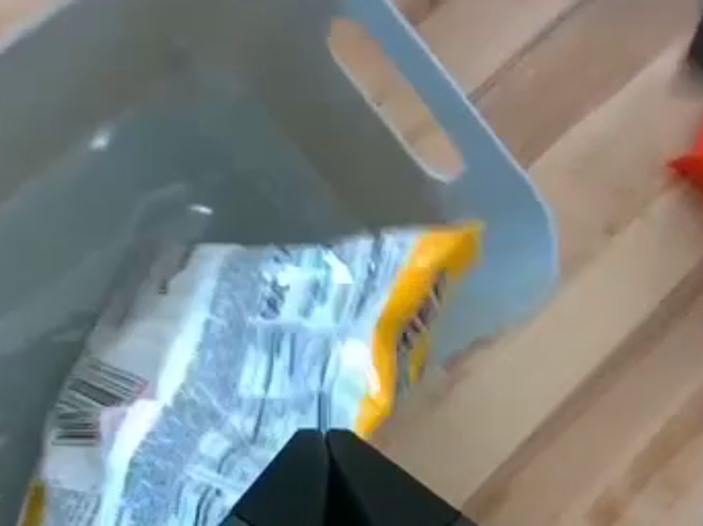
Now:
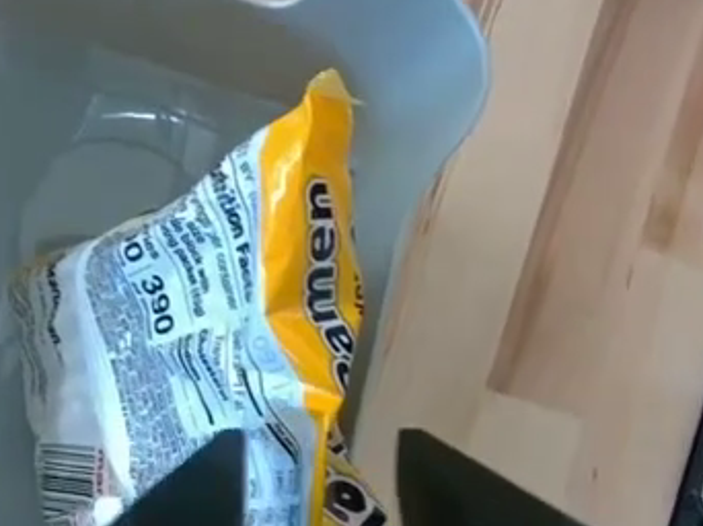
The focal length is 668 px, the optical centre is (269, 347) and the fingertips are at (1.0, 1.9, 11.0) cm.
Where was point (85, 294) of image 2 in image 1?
[216, 270]
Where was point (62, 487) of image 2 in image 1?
[88, 393]
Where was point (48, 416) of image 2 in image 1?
[112, 341]
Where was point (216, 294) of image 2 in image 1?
[328, 310]
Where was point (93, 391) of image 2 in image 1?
[171, 336]
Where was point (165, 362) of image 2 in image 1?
[254, 336]
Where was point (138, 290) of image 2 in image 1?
[265, 283]
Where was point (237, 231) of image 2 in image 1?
[371, 276]
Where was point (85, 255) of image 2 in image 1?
[232, 245]
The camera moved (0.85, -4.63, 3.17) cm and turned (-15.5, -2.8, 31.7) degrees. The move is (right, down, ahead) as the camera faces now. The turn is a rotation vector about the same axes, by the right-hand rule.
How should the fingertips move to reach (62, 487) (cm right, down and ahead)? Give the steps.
Same point in image 1: (88, 393)
Lens distortion: small
Without the rotation = (88, 393) rotated by (15.5, 2.8, -31.7) degrees = (123, 300)
Parallax in y = 300 - 487 = -187 px
Pixels from centre = 300 - 347 = -47 px
Depth = (focal length * move down - pixels from centre * move ahead) / parallax = (668 * (-4.63) - (-47) * 3.17) / (-187) = (-3092.84 - (-148.99)) / (-187) = -2943.85 / (-187) = 15.7 cm
Right of the camera = (x - centre x) * depth / focal length = (62 - 269) * 15.7 / 668 = -4.9 cm
Down from the camera = (y - centre y) * depth / focal length = (487 - 347) * 15.7 / 668 = 3.3 cm
From the fingertips = (right, down, depth) - fingertips = (-4.9, 3.3, 15.7) - (1.0, 1.9, 11.0) = (-5.9, 1.4, 4.7) cm
Between the fingers? no
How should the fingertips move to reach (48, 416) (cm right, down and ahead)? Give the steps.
Same point in image 1: (112, 341)
Lens distortion: small
Without the rotation = (112, 341) rotated by (15.5, 2.8, -31.7) degrees = (113, 243)
Parallax in y = 243 - 416 = -173 px
Pixels from centre = 243 - 347 = -104 px
Depth = (focal length * move down - pixels from centre * move ahead) / parallax = (668 * (-4.63) - (-104) * 3.17) / (-173) = (-3092.84 - (-329.68)) / (-173) = -2763.16 / (-173) = 16.0 cm
Right of the camera = (x - centre x) * depth / focal length = (48 - 269) * 16.0 / 668 = -5.3 cm
Down from the camera = (y - centre y) * depth / focal length = (416 - 347) * 16.0 / 668 = 1.7 cm
From the fingertips = (right, down, depth) - fingertips = (-5.3, 1.7, 16.0) - (1.0, 1.9, 11.0) = (-6.3, -0.2, 5.0) cm
Between the fingers? no
